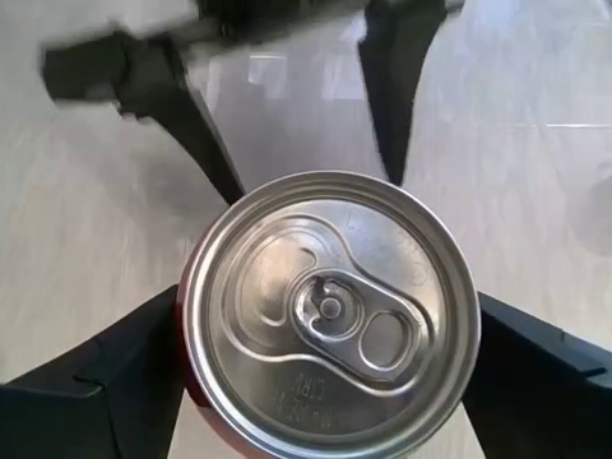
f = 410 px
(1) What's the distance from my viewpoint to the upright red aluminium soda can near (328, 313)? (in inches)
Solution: Its depth is about 3.8 in.
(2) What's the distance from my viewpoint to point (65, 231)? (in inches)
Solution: Its depth is about 8.5 in.
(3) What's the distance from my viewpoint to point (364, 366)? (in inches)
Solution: Its depth is about 3.7 in.
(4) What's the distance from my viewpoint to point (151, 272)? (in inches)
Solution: Its depth is about 8.3 in.
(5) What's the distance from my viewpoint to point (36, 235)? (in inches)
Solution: Its depth is about 8.4 in.
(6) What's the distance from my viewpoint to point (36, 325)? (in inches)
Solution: Its depth is about 7.7 in.
